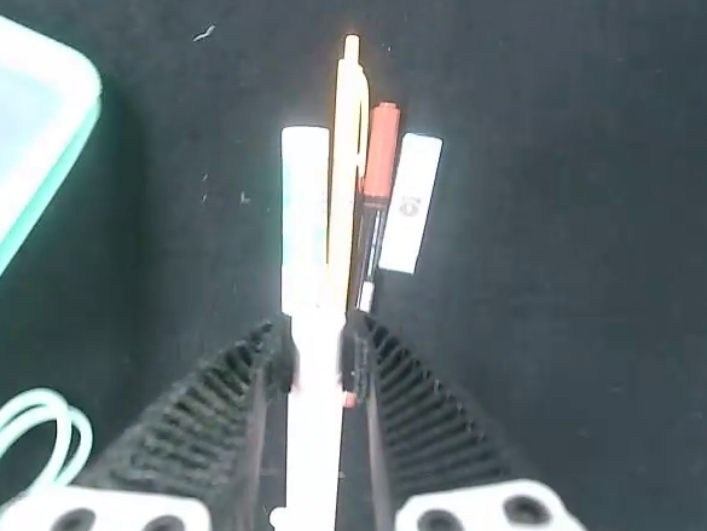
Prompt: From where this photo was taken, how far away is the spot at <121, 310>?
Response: 25.6 centimetres

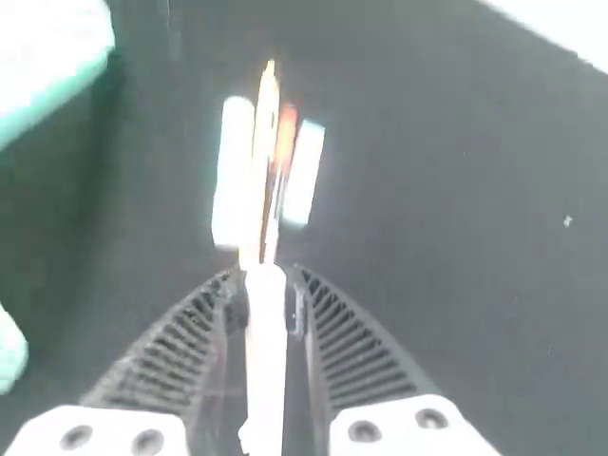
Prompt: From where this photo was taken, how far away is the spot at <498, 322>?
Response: 31.6 centimetres

